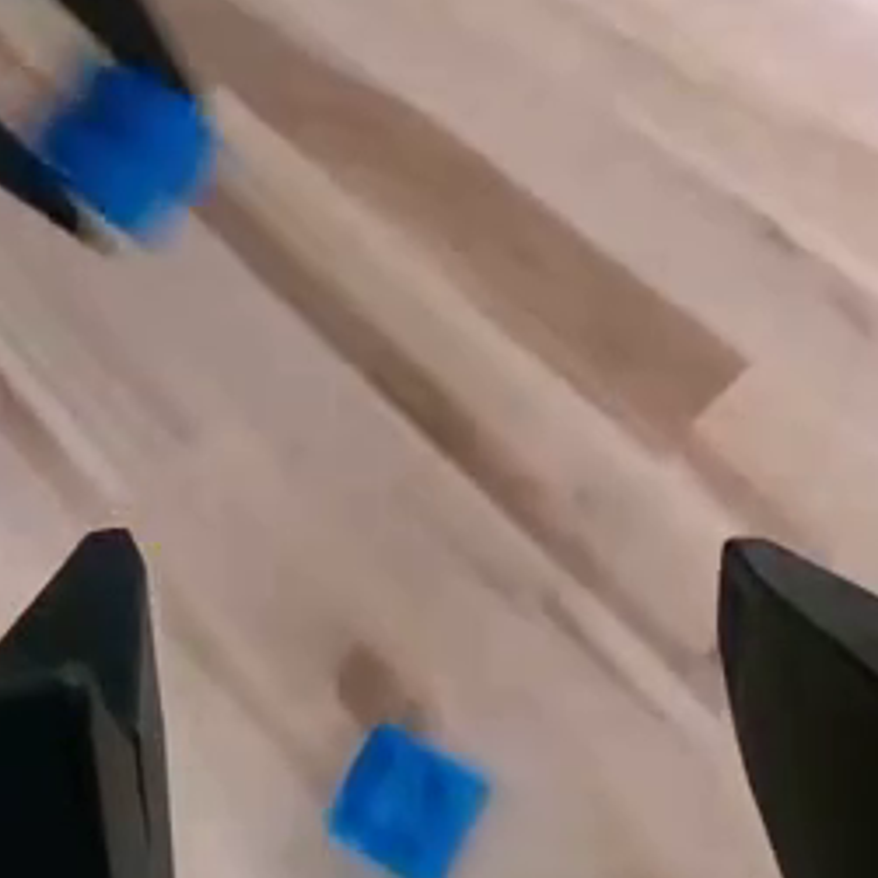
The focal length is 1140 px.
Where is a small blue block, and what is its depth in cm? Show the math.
Position in the image: (414, 792)
Edge pixels: (346, 773), (465, 840)
Apparent size = √((465 − 346)² + (840 − 773)²) = 137 px
Real size ≈ 3.6 cm
Depth = focal length × real size ÷ apparent size = 1140 × 3.6 ÷ 137 = 30.0 cm
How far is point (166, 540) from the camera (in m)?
0.365
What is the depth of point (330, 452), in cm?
36.8
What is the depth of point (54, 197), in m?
0.252
